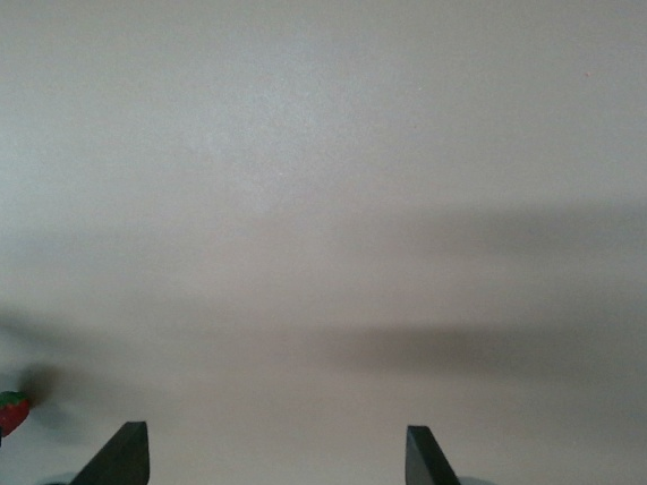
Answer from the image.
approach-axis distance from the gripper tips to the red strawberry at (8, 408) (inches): 8.5
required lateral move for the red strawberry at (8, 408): left
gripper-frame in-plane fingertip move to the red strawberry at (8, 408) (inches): left: 10.0, down: 3.4
